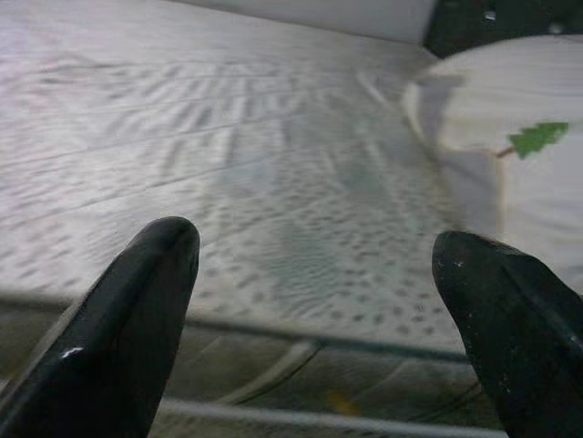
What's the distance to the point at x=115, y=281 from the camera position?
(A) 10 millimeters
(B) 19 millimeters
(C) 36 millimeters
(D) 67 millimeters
(D)
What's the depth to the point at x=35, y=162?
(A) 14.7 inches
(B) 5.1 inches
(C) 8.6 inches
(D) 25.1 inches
(A)
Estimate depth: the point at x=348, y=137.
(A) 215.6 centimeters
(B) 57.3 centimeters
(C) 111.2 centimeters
(B)
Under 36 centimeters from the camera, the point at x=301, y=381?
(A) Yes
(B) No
(A)
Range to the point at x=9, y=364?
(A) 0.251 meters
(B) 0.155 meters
(A)
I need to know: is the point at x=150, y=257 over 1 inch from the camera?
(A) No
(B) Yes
(B)
